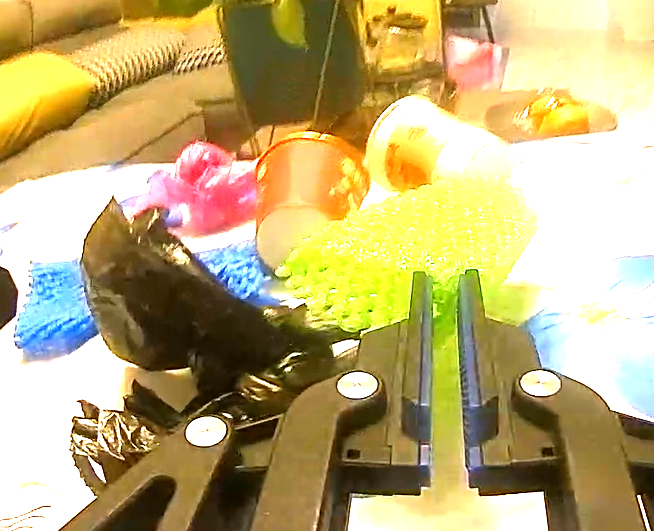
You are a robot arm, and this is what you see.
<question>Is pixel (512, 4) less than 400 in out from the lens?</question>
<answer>yes</answer>
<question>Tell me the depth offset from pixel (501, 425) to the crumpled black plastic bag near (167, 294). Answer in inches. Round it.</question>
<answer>The crumpled black plastic bag near (167, 294) is farther by 4 in.</answer>
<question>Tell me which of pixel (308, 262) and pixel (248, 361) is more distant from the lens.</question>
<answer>I'd go with pixel (248, 361).</answer>
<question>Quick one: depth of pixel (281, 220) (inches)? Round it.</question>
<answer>Its depth is about 11 in.</answer>
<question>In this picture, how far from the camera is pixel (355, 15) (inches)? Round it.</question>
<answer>21 in.</answer>
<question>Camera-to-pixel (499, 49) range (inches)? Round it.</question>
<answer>I'd estimate 77 in.</answer>
